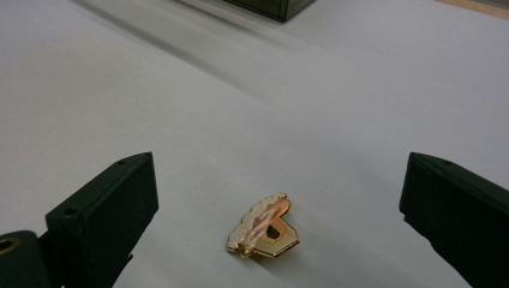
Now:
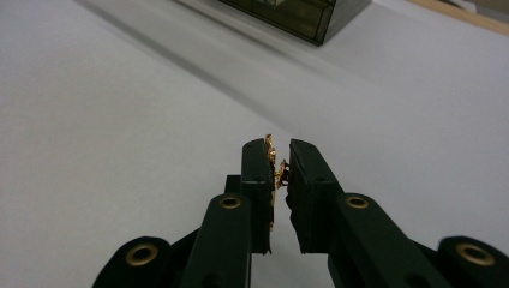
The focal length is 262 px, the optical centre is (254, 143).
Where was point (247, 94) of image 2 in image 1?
[213, 64]
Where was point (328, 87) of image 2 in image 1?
[289, 56]
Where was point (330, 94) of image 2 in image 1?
[291, 62]
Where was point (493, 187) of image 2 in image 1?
[435, 132]
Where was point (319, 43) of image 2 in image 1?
[284, 20]
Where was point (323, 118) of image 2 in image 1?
[282, 81]
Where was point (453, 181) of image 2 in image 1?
[398, 128]
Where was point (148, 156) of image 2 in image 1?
[119, 117]
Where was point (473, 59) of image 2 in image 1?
[429, 29]
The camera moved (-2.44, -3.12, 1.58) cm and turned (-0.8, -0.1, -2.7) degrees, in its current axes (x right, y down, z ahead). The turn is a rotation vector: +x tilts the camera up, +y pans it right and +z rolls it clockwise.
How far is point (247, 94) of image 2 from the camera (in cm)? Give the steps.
In image 1: (213, 64)
Lens distortion: small
Corrected for the turn = (213, 64) rotated by (0.8, 0.1, 2.7) degrees = (217, 58)
Shift in y = 58 - 94 = -36 px
Pixels from centre = 58 - 143 = -85 px
Depth = (focal length * move down - pixels from centre * move ahead) / shift = (262 * (-3.12) - (-85) * 1.58) / (-36) = (-817.44 - (-134.3)) / (-36) = -683.14 / (-36) = 19.0 cm
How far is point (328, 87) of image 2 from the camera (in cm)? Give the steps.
In image 1: (289, 56)
Lens distortion: small
Corrected for the turn = (289, 56) rotated by (0.8, 0.1, 2.7) degrees = (294, 54)
Shift in x = 294 - 328 = -34 px
Pixels from centre = 294 - 254 = 40 px
Depth = (focal length * move right - pixels from centre * move ahead) / shift = (262 * (-2.44) - 40 * 1.58) / (-34) = (-639.28 - 63.2) / (-34) = -702.48 / (-34) = 20.7 cm
